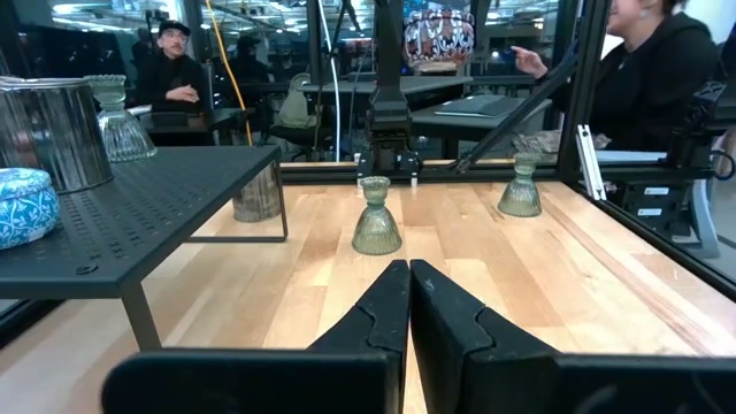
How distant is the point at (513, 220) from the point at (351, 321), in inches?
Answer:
approximately 22.4 in
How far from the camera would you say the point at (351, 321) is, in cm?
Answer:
approximately 6.7 cm
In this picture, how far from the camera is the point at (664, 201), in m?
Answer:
approximately 0.715 m
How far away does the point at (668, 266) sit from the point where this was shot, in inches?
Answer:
approximately 17.9 in
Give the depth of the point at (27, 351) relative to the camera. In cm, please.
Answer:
approximately 34.6 cm
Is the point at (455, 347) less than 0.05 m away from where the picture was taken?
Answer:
no
